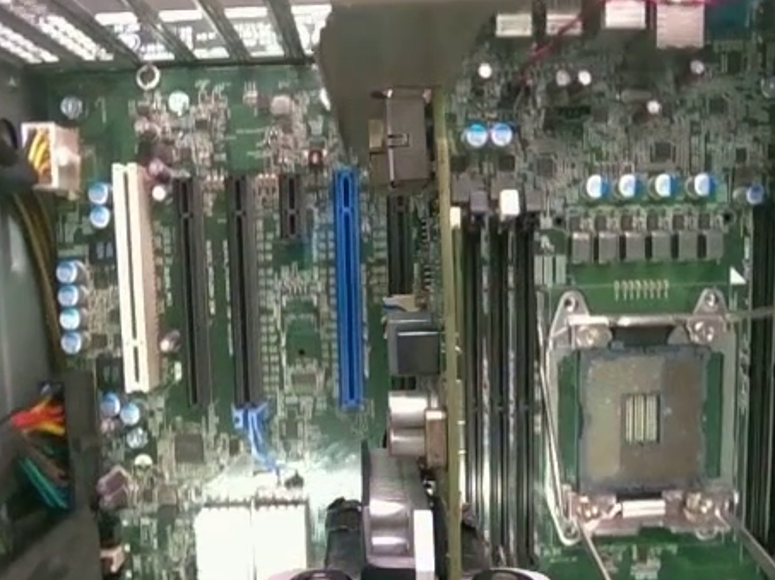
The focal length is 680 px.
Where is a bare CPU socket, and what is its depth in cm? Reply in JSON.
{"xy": [647, 416], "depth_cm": 26.9}
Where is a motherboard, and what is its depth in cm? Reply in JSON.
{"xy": [640, 158], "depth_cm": 26.0}
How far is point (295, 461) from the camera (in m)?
0.27
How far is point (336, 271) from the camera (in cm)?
26.2
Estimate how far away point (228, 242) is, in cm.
26.3
